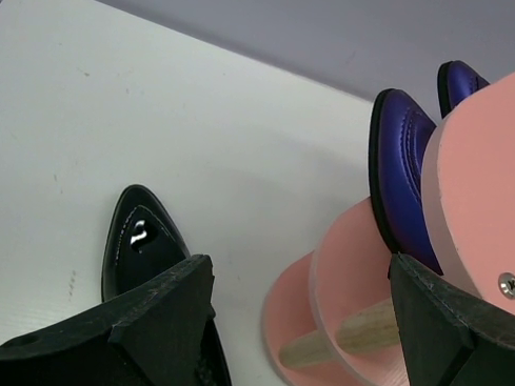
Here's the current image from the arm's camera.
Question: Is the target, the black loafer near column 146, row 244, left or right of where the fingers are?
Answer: left

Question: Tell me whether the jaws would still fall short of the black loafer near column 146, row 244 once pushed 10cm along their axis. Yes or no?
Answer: yes

